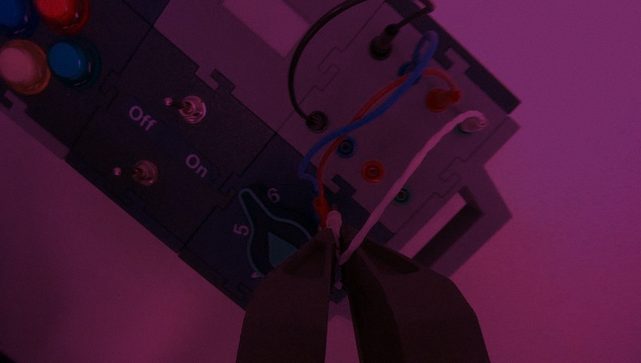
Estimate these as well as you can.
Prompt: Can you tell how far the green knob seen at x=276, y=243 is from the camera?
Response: 19.1 cm

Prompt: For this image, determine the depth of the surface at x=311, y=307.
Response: 7.2 cm

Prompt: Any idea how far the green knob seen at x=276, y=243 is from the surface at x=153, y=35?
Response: 14.7 cm

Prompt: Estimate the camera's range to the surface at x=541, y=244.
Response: 28.9 cm

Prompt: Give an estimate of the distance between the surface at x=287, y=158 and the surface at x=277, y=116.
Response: 2.6 cm

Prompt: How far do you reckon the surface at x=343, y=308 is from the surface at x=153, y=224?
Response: 14.1 cm

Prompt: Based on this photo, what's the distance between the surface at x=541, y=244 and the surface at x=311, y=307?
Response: 29.9 cm

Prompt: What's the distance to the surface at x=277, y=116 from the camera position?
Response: 19.8 cm

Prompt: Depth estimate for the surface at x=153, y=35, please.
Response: 19.5 cm

